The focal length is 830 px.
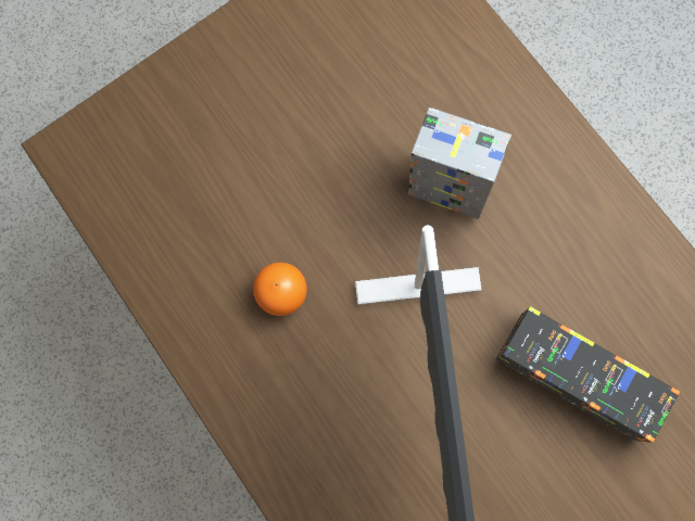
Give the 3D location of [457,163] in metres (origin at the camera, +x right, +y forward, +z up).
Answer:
(0.124, 0.931, 0.109)

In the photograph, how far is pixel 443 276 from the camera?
1.071m

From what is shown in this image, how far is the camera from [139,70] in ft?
3.815

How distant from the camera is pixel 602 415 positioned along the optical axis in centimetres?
98.8

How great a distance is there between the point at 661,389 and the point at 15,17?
1889 mm

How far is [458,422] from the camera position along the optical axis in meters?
0.725

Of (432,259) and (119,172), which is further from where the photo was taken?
(119,172)

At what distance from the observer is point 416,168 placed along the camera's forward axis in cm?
98.4

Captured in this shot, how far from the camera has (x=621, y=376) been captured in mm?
978

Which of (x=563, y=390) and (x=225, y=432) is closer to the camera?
(x=563, y=390)

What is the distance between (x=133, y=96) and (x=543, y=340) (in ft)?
2.126

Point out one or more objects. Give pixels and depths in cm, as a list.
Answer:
- box (588,376): 98.0 cm

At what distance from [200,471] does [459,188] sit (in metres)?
1.181

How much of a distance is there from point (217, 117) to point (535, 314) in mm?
505

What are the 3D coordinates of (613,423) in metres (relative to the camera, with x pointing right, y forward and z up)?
(0.320, 1.004, -0.197)

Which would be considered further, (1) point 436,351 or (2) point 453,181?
(2) point 453,181

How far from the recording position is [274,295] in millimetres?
1028

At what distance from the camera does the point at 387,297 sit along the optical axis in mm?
1069
